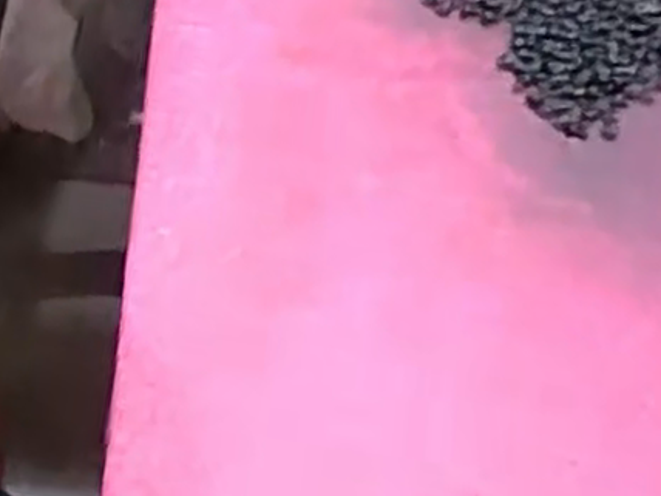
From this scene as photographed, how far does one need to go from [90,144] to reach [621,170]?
87.1cm

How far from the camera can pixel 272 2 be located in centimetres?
36.2

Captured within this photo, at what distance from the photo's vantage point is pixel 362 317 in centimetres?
32.8

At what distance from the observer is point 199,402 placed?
31.3cm

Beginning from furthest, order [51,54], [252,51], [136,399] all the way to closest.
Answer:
[51,54] → [252,51] → [136,399]

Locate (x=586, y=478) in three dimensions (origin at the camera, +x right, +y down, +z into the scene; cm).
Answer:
(6.8, 6.2, 32.7)

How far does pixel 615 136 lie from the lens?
0.369 m

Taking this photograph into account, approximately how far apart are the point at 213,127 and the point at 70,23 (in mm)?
651

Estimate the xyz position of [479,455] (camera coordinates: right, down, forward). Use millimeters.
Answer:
(39, 56, 323)

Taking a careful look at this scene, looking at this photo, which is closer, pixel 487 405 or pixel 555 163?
pixel 487 405

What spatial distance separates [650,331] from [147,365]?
148 millimetres

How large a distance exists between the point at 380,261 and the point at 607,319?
6.8cm

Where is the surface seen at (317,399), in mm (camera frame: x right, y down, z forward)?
(-5, 41, 318)

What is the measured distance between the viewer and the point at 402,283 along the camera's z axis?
1.098 ft

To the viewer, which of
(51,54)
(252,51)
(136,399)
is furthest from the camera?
(51,54)

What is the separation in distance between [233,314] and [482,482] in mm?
81

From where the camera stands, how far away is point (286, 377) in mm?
318

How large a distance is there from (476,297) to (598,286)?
0.038 meters

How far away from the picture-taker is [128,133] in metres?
1.148

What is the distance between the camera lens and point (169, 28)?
35.3 cm

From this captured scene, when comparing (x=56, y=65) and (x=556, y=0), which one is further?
(x=56, y=65)

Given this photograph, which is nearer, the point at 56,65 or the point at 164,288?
the point at 164,288

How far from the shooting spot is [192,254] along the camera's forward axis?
32.6 centimetres
